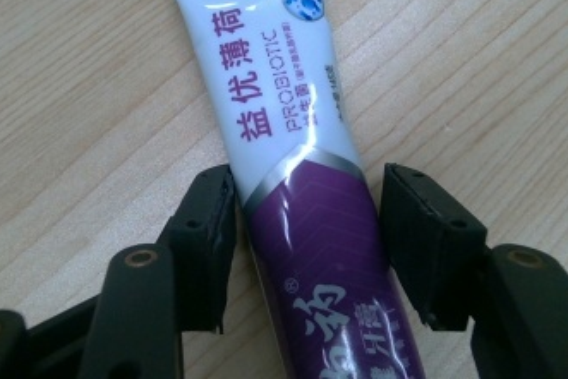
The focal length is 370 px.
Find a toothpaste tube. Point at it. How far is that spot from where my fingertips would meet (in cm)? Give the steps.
Where the fingertips would meet: pixel (303, 194), depth ≈ 11.2 cm
Toothpaste tube: pixel (253, 7), depth ≈ 10.3 cm
Ahead = object depth - fingertip depth = 10.3 - 11.2 = -0.9 cm
Right of the fingertips ≈ -1.5 cm
Down from the fingertips ≈ -5.2 cm
Distance = √(ahead² + right² + down²) = √((-0.9)² + (-1.5)² + (-5.2)²) = 5.5 cm
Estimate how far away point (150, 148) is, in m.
0.113
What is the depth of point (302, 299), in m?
0.078
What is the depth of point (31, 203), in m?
0.112
